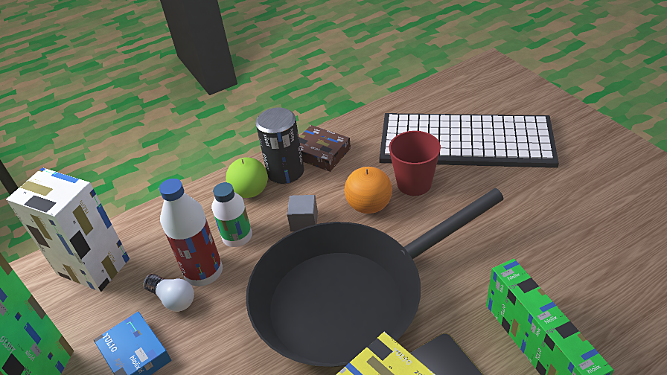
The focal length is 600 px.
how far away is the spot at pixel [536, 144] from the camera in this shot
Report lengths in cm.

~102.8 cm.

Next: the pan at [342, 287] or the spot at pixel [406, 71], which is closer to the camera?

The pan at [342, 287].

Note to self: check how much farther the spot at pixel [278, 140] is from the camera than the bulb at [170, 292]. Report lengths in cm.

~12.8 cm.

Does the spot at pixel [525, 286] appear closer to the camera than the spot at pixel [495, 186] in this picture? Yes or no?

Yes.

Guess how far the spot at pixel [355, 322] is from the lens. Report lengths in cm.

~82.1 cm.

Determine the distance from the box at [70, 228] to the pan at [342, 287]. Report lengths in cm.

~38.6 cm.

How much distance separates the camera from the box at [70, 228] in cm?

~81.4 cm.

